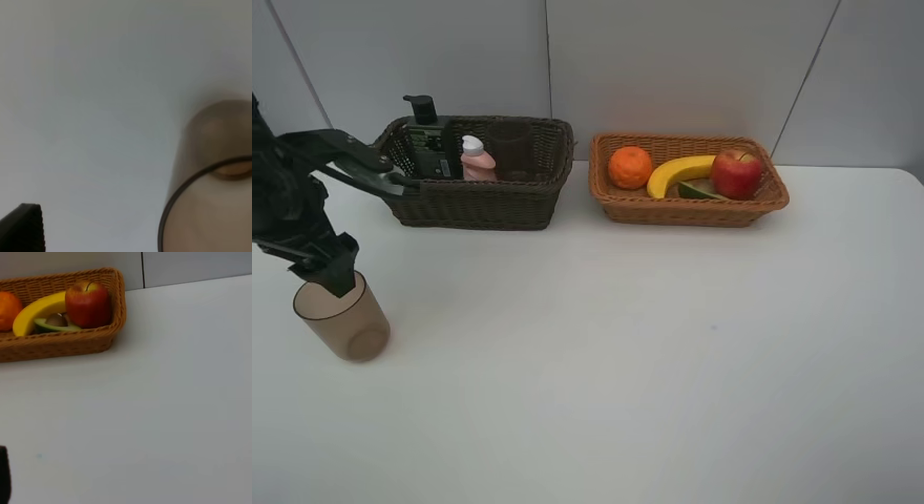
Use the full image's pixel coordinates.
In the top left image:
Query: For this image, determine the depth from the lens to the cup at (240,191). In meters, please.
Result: From the viewpoint of this photo, the cup at (240,191) is 0.224 m away.
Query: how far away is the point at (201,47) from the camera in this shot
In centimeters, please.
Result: The estimated depth of the point at (201,47) from the camera is 20.6 cm.
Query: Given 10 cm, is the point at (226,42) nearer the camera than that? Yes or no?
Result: No.
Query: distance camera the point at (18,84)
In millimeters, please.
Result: The point at (18,84) sits 235 mm from the camera.
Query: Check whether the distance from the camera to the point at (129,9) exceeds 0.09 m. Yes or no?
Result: Yes.
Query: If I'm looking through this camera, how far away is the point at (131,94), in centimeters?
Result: The point at (131,94) sits 22.2 cm from the camera.
